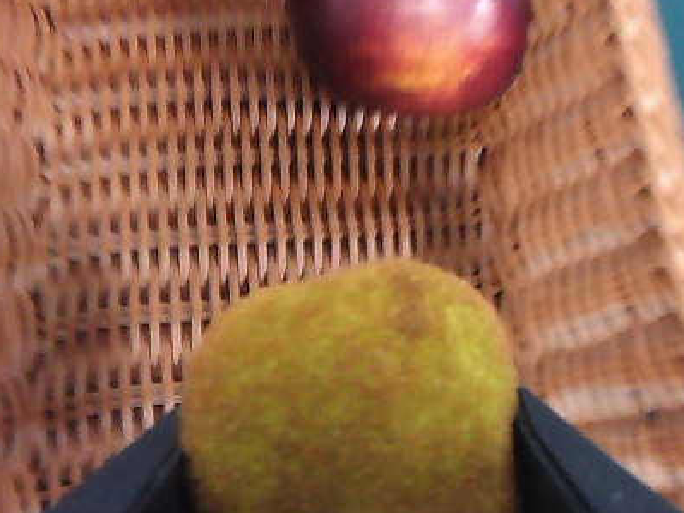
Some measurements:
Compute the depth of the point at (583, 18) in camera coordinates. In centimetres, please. 20.6
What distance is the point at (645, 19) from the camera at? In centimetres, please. 19.8
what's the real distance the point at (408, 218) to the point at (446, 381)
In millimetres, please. 139
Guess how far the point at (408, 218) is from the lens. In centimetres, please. 23.2
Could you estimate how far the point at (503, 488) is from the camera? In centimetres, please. 9.6
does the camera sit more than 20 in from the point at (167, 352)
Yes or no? no
